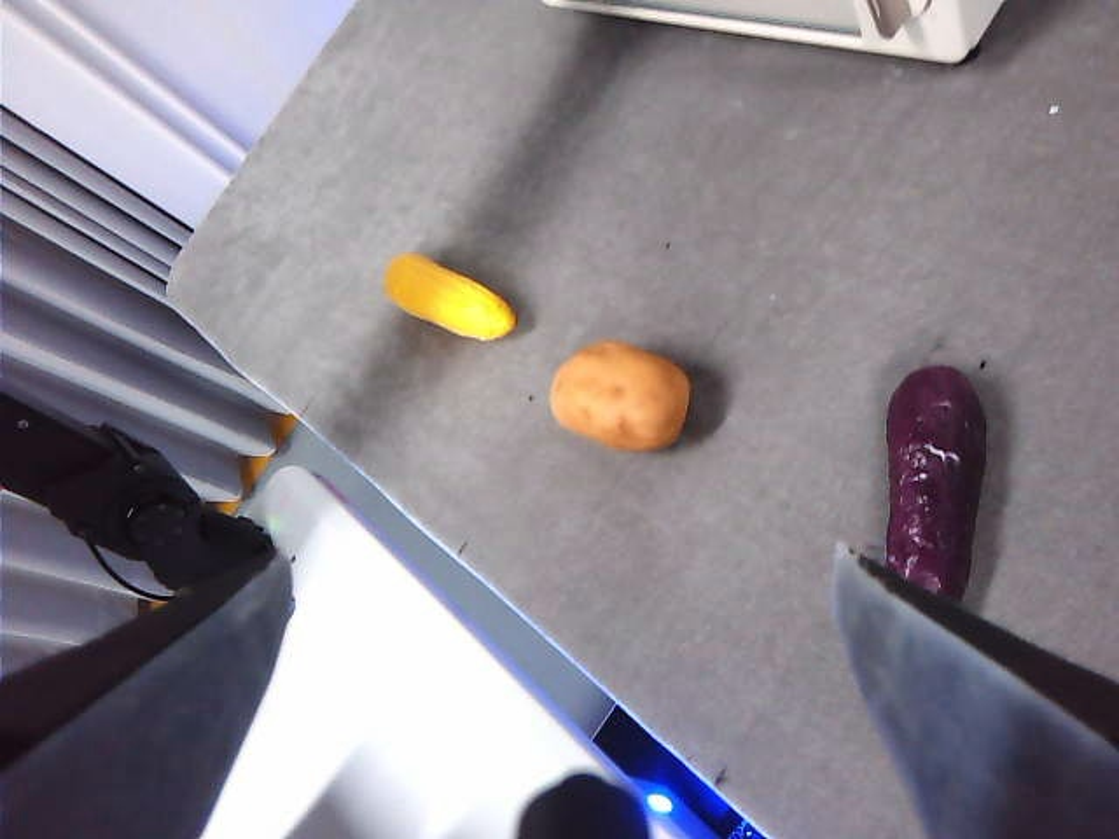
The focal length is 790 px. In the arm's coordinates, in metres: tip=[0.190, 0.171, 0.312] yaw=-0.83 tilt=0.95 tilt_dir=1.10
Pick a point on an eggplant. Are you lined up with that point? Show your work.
Eggplant: at (934, 415)
Going straight down, the gripper lands at: (852, 752)
Gap right in the image ≈ 0.066 m
Gap up in the image ≈ 0.140 m
Image right, in the arm's axes = (cos(yaw), sin(yaw)) = (cos(-0.83), sin(-0.83)) = (0.675, -0.738)
Image up, in the arm's axes = (-sin(yaw), cos(yaw)) = (0.738, 0.675)
Move = gap right × image right + gap up × image up = 0.066 × (0.675, -0.738) + 0.140 × (0.738, 0.675) = (0.148, 0.046) m
Goal = tip + move = (0.190, 0.171) + (0.148, 0.046) = (0.338, 0.217) m
Distance to move = √(0.148² + 0.046²) = 0.155 m
Lined up (within 0.02 m)? 0.155 ≥ 0.02, so no
